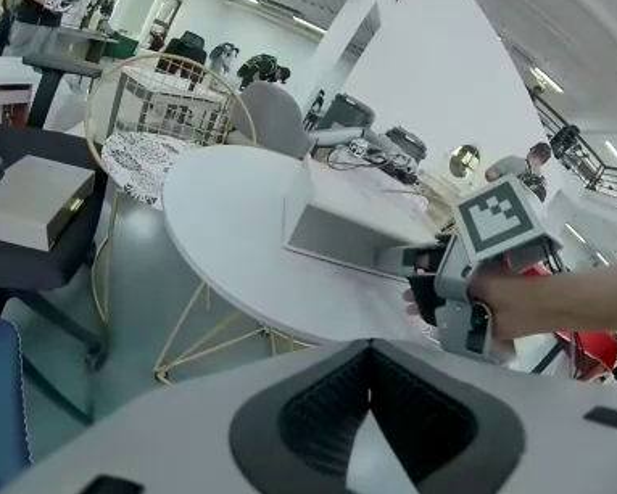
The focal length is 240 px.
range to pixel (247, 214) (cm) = 32.1
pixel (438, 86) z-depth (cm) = 270.4
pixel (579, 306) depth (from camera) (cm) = 11.0
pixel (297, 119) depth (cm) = 102.3
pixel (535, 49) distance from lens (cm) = 315.1
